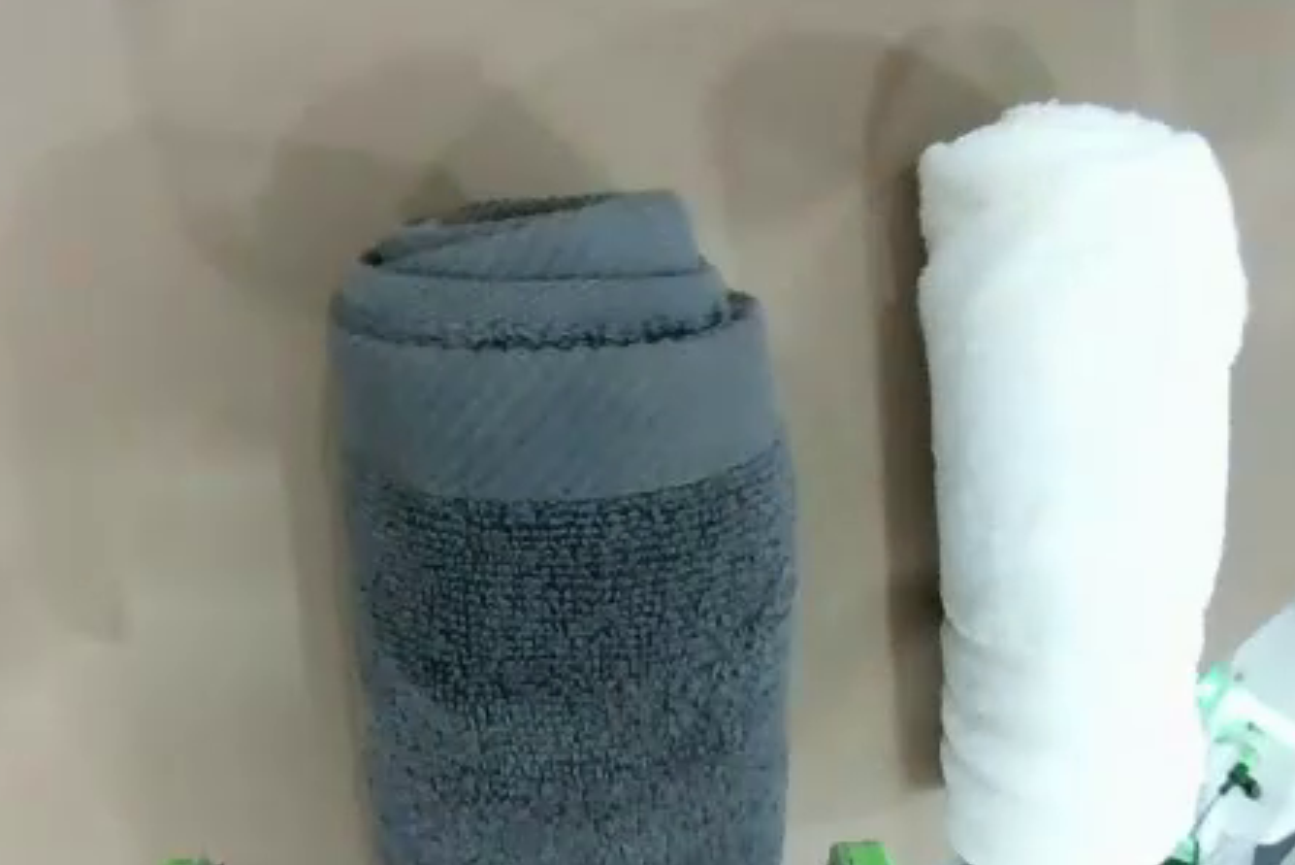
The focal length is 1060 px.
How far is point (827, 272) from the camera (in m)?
0.24
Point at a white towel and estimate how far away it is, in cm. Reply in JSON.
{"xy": [1081, 482], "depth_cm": 22.2}
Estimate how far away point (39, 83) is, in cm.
15.9
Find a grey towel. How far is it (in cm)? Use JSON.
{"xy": [571, 659], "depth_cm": 15.6}
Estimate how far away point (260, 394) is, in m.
0.19
